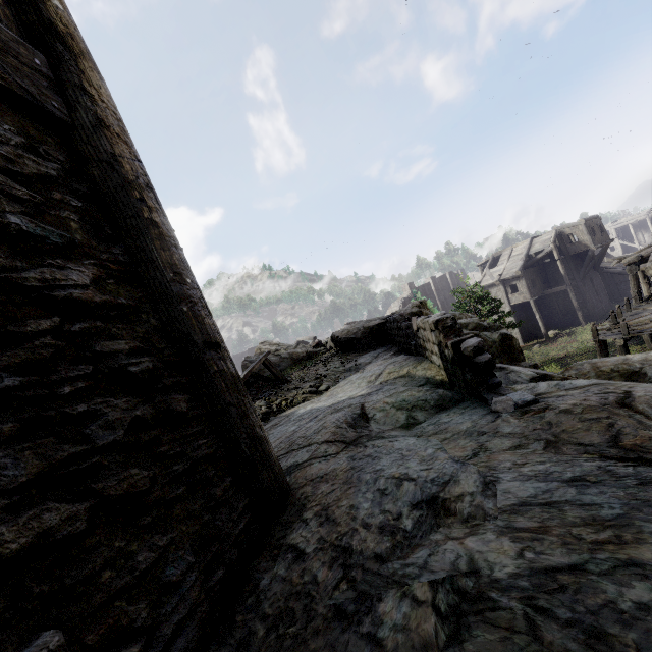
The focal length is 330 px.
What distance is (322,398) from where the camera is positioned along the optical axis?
17.4 ft

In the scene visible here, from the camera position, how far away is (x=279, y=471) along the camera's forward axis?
2.15m

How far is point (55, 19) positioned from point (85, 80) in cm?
39

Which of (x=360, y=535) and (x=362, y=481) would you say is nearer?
(x=360, y=535)

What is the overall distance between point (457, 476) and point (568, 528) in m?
0.55

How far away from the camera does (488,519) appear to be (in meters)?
1.35

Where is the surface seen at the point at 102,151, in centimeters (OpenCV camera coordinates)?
(-130, -102, 189)

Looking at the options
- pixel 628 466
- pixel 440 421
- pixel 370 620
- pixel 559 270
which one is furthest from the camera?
pixel 559 270

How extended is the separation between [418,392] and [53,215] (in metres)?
3.12

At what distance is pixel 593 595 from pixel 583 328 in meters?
38.8

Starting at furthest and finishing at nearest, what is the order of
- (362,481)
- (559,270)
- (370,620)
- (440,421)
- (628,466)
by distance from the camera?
(559,270) → (440,421) → (362,481) → (628,466) → (370,620)

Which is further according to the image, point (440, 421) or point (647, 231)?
point (647, 231)

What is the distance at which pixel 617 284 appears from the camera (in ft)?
130

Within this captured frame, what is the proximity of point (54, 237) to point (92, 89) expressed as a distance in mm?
1191

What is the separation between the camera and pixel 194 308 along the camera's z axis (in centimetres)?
202

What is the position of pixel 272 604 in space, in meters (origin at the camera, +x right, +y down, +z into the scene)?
(-0.22, 1.13, 1.32)

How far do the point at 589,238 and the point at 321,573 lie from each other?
4099cm

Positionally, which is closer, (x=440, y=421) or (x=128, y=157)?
(x=128, y=157)

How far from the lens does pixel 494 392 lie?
2.63 m

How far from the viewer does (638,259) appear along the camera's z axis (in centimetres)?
1842

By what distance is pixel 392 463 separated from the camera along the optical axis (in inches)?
81.0

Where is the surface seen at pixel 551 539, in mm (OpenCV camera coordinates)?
(794, 751, 1146)

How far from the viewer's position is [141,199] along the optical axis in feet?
6.51
